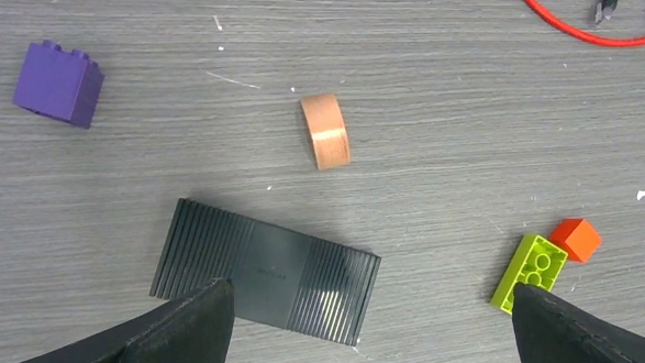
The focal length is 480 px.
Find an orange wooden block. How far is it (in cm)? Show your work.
Pixel: (576, 235)
Edge pixels: (560, 223), (592, 253)
Span in pixels = sqrt((592 - 560)^2 + (253 - 223)^2) = 44 px
True span ≈ 3.4 cm
Distance from the camera = focal length * true span / span in pixels = 480 * 3.4 / 44 = 37.1 cm
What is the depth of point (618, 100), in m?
0.404
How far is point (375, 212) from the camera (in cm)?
35.8
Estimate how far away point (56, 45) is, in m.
0.280
